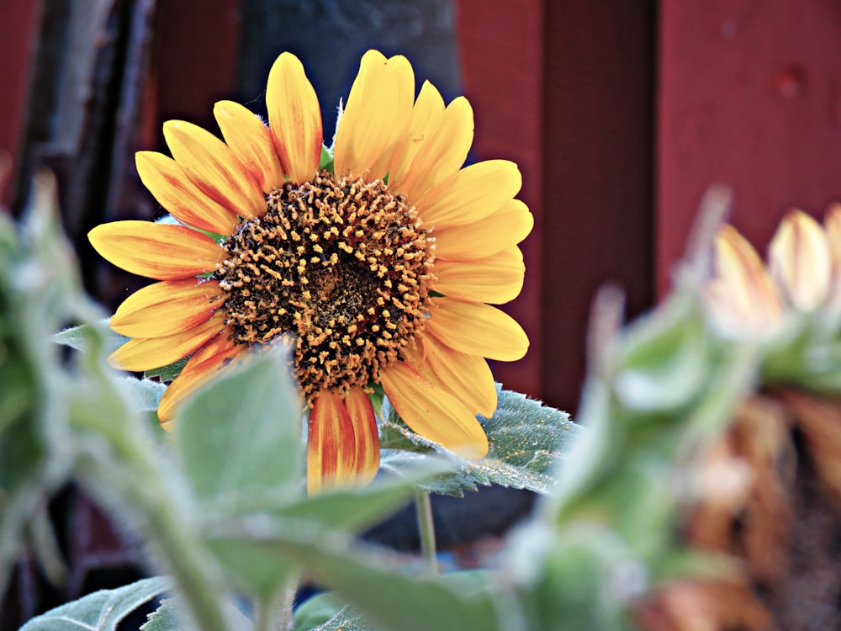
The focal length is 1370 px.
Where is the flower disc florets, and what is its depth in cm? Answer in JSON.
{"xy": [330, 278], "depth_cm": 43.9}
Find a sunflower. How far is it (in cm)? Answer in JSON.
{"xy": [331, 259], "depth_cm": 43.6}
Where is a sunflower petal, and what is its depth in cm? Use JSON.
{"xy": [156, 248], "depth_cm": 41.1}
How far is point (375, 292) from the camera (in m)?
0.447
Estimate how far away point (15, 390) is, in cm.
24.0
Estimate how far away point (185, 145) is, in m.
0.407
